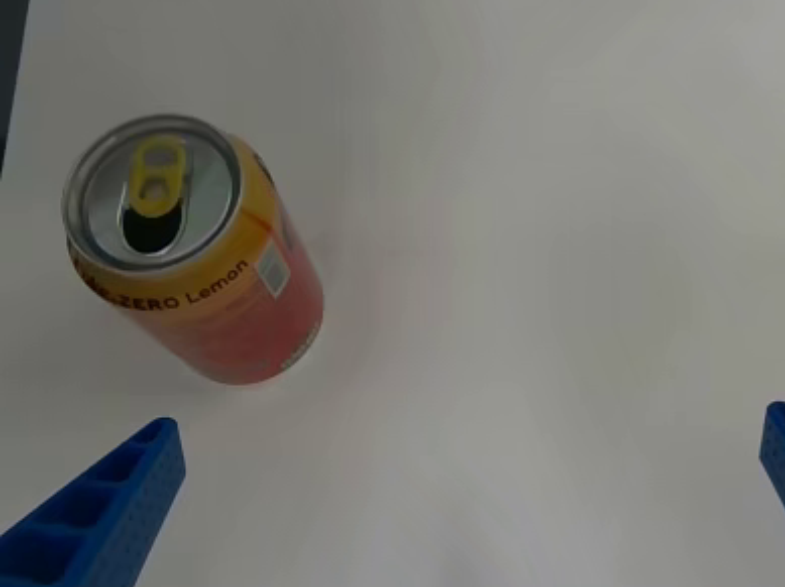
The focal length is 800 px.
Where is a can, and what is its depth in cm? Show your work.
Position in the image: (192, 253)
Edge pixels: (138, 325), (263, 164)
Span in pixels = √((263 − 138)² + (325 − 164)²) = 204 px
Real span ≈ 6.3 cm
Distance = focal length × real span ÷ span in pixels = 800 × 6.3 ÷ 204 = 24.7 cm
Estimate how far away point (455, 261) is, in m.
0.360
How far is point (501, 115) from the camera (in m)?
0.396
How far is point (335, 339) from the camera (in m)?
0.341
